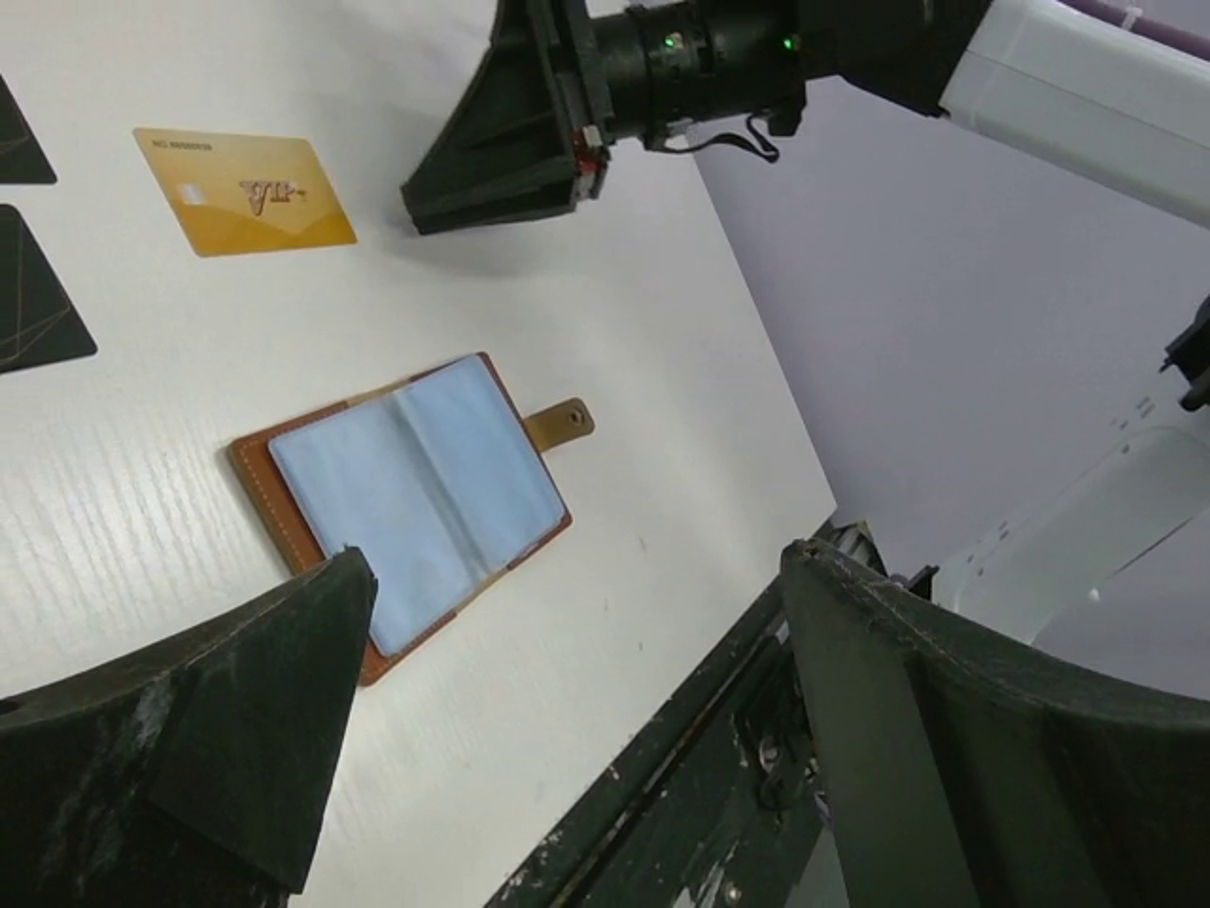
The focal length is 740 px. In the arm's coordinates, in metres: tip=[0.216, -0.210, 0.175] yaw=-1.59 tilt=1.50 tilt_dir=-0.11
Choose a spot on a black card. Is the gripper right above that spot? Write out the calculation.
Black card: at (44, 331)
Spot straight below the gripper: (199, 700)
Gap right in the image: about -0.082 m
Gap up in the image: about 0.097 m
Image right, in the arm's axes = (cos(yaw), sin(yaw)) = (cos(-1.59), sin(-1.59)) = (-0.019, -1.000)
Image up, in the arm's axes = (-sin(yaw), cos(yaw)) = (1.000, -0.019)
Move = gap right * image right + gap up * image up = -0.082 * (-0.019, -1.000) + 0.097 * (1.000, -0.019) = (0.099, 0.080) m
Target = tip + move = (0.216, -0.210) + (0.099, 0.080) = (0.315, -0.130) m
Distance to move = sqrt(0.099^2 + 0.080^2) = 0.127 m
Lined up (within 0.02 m)? 0.127 >= 0.02, so no
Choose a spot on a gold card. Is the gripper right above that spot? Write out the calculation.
Gold card: at (246, 193)
Spot straight below the gripper: (199, 700)
Gap right in the image: about -0.045 m (as if seen from straight overhead; perspective puts the point's pixel right of the landing spot)
Gap up in the image: about 0.202 m
Image right, in the arm's axes = (cos(yaw), sin(yaw)) = (cos(-1.59), sin(-1.59)) = (-0.019, -1.000)
Image up, in the arm's axes = (-sin(yaw), cos(yaw)) = (1.000, -0.019)
Move = gap right * image right + gap up * image up = -0.045 * (-0.019, -1.000) + 0.202 * (1.000, -0.019) = (0.203, 0.041) m
Target = tip + move = (0.216, -0.210) + (0.203, 0.041) = (0.419, -0.169) m
Distance to move = sqrt(0.203^2 + 0.041^2) = 0.207 m
Lined up (within 0.02 m)? 0.207 >= 0.02, so no
